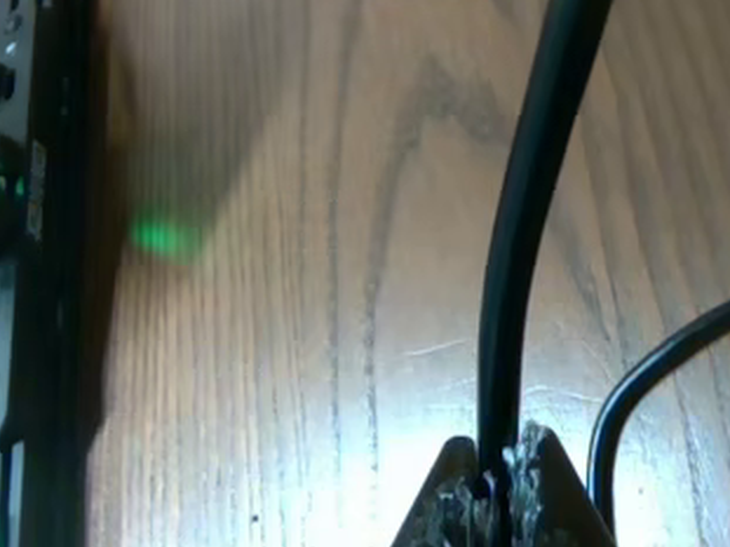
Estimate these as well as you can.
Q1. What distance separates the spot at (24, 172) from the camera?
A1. 326mm

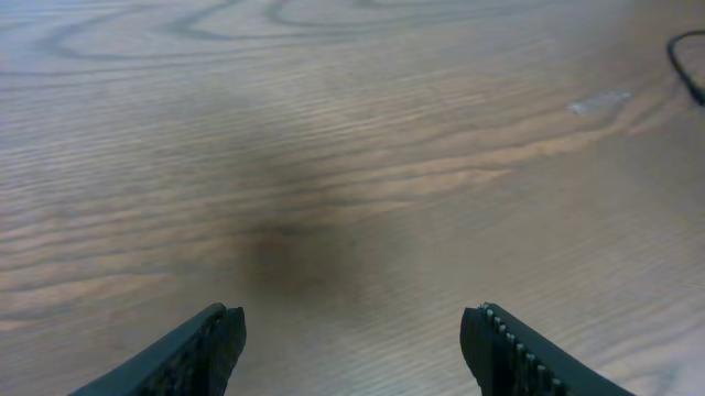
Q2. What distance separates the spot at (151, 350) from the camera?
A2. 68mm

